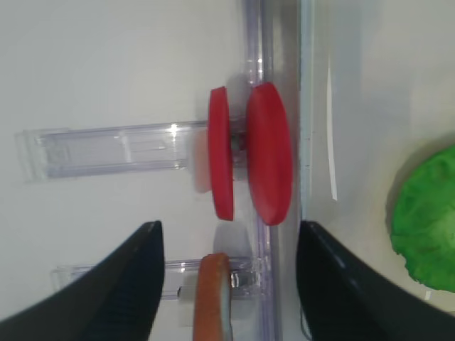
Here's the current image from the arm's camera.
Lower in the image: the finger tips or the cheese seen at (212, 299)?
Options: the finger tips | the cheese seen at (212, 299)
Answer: the cheese seen at (212, 299)
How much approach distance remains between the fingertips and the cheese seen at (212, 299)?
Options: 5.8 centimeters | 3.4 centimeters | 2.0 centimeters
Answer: 5.8 centimeters
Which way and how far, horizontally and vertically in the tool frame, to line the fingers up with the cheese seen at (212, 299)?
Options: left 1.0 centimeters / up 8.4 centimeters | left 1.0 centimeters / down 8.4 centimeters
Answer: left 1.0 centimeters / down 8.4 centimeters
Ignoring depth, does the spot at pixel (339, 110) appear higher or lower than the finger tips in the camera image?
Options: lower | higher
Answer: higher
